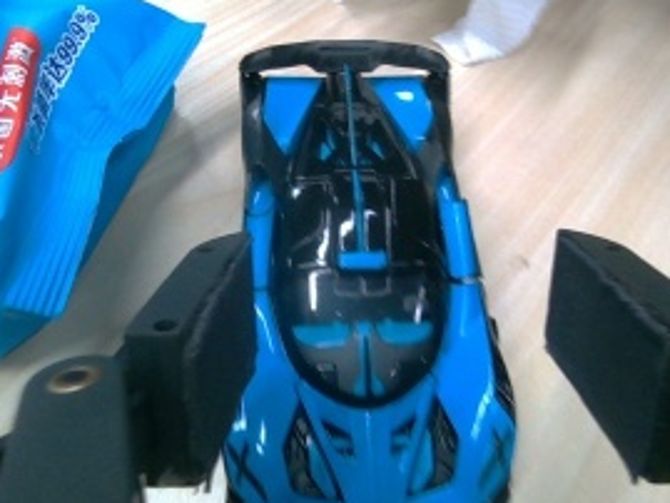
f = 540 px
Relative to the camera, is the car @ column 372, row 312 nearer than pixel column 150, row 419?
No.
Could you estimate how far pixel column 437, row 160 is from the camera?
About 15.7cm.
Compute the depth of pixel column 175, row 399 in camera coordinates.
About 6.2cm.
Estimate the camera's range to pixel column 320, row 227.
About 13.7cm.
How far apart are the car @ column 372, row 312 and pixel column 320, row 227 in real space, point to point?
About 2.5cm.
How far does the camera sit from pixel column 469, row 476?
About 11.8cm.
